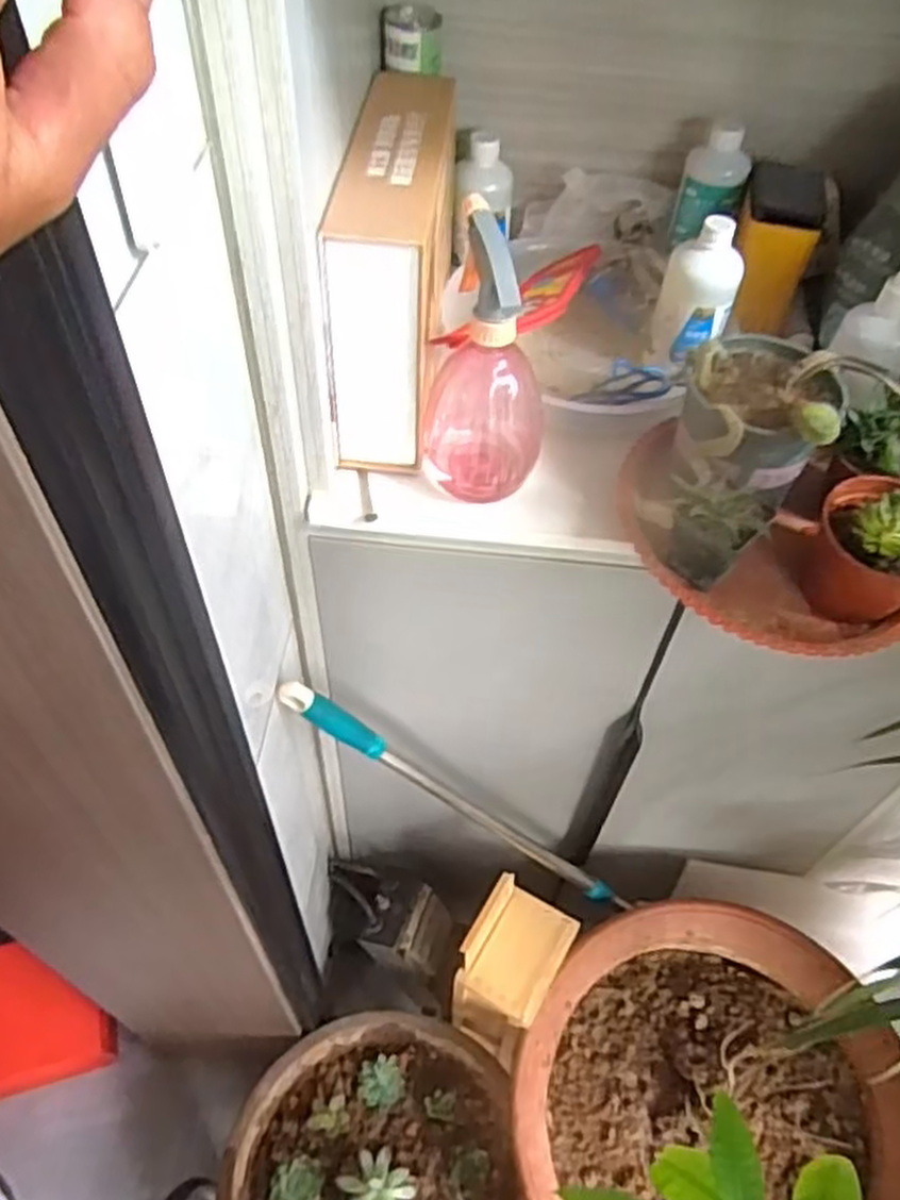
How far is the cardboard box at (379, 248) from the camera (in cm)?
65.1
